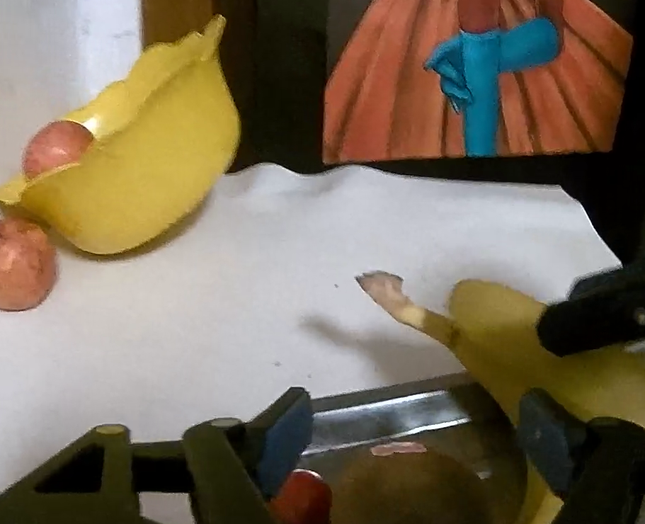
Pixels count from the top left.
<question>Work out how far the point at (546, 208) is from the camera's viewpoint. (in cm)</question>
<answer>It's about 45.5 cm away.</answer>
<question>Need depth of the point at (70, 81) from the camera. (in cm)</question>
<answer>Around 47.2 cm.</answer>
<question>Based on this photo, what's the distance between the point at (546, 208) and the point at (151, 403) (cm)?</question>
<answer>Best guess: 37.8 cm.</answer>
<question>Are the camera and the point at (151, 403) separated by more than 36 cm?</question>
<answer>no</answer>
